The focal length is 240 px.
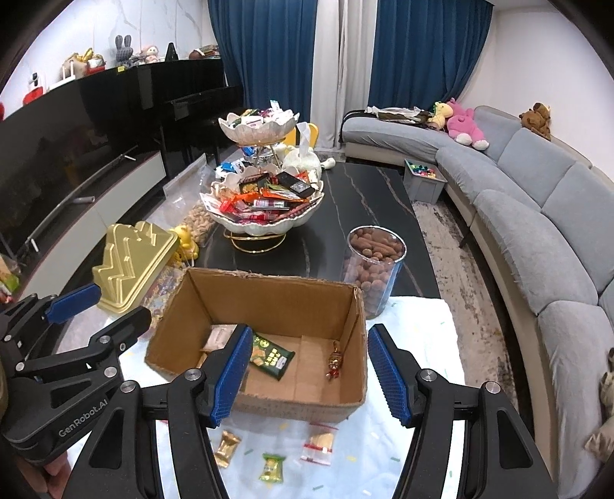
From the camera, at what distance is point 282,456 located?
9.14 inches

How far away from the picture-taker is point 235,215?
482mm

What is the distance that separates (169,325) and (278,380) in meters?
0.179

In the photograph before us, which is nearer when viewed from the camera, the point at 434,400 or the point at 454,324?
the point at 434,400

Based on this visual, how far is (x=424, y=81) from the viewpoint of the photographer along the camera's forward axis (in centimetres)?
179.9

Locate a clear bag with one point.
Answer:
[319, 447]

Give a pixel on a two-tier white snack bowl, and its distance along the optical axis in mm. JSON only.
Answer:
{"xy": [265, 200], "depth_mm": 485}

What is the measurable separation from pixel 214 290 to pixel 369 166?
34.01 inches

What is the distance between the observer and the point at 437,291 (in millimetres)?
463

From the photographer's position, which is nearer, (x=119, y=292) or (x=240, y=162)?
(x=119, y=292)

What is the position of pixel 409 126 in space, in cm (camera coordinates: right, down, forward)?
(82.6, -101.9, 162.6)

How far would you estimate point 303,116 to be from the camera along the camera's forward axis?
86.79 inches

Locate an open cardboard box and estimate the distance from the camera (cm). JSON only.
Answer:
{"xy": [268, 300], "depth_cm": 31.4}

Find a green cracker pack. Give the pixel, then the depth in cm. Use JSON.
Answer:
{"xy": [270, 355], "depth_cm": 33.5}

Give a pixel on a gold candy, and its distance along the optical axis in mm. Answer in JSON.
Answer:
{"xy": [226, 447], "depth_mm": 230}

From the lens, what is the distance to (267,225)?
452 millimetres

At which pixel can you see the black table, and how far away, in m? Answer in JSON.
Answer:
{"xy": [368, 207], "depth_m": 0.705}

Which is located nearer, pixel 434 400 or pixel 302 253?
pixel 434 400

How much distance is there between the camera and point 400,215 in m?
0.682

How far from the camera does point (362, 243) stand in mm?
387

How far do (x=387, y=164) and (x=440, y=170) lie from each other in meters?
0.444

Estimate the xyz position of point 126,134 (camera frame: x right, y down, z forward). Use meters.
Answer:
(-1.310, -0.866, 1.202)

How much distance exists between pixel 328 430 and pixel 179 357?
22.9cm
